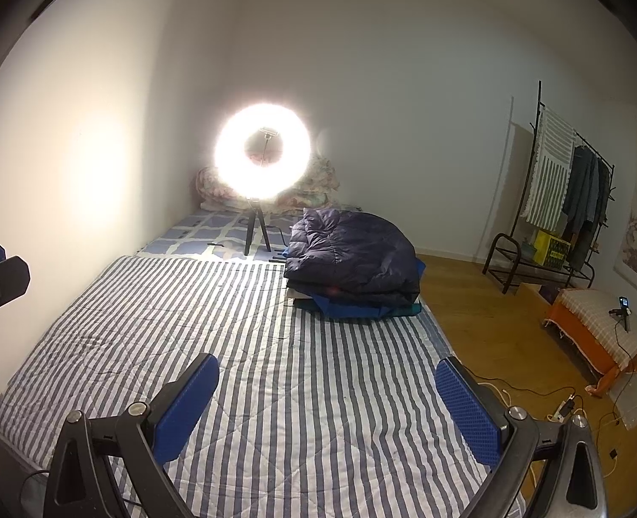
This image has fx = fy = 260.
From this vantage point, how far off is pixel (342,393)? Give it in cm. Digits only. 39.3
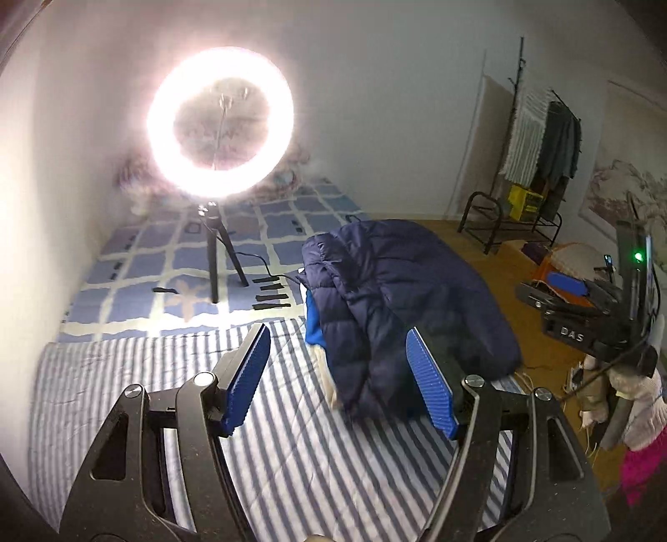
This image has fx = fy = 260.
From this vantage point, how far off is pixel (363,159)? Give it in cm. Digits only. 149.6
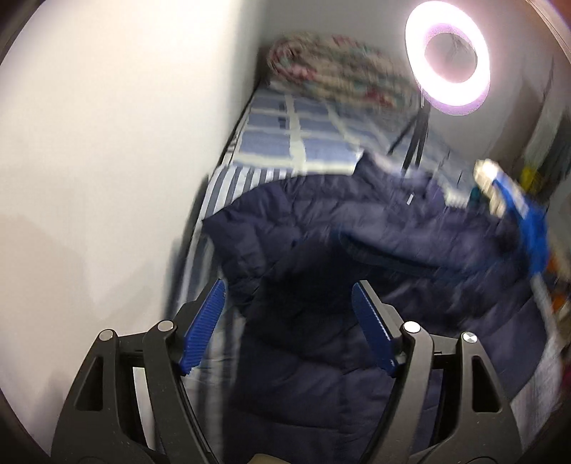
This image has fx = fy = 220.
From this vantage point, how far off is pixel (287,306)? Give it in cm. Digits only. 19.6
